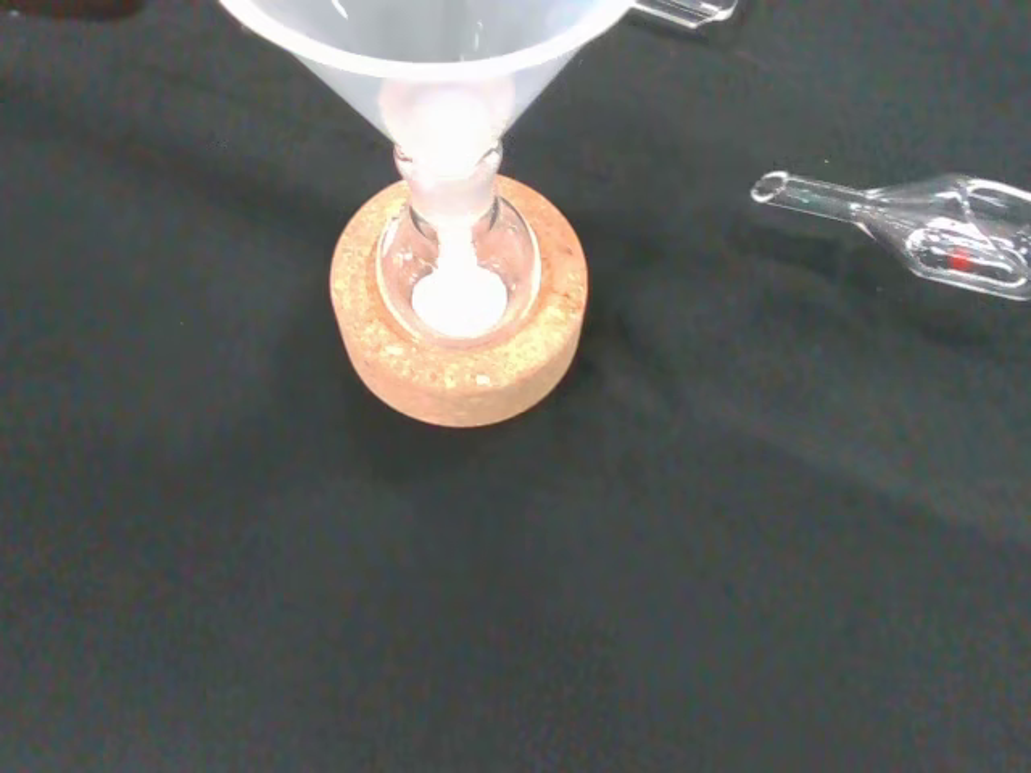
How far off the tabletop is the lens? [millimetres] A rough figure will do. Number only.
290
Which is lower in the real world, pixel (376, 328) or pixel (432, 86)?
pixel (376, 328)
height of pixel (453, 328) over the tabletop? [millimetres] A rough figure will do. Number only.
32
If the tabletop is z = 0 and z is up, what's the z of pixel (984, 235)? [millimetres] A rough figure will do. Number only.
16
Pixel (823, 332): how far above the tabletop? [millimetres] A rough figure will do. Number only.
0
